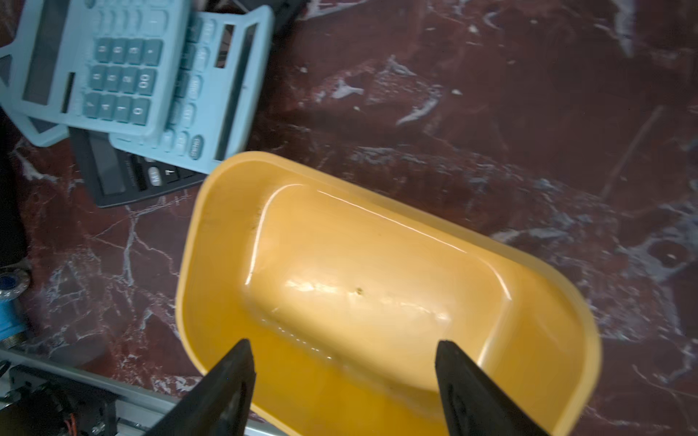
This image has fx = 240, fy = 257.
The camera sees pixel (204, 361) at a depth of 7.4 in.
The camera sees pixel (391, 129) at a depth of 7.7 in.
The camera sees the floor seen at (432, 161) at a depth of 7.5 in.
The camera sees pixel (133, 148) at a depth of 8.5 in.
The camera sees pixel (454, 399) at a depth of 3.3 in.
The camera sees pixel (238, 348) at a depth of 3.4 in.
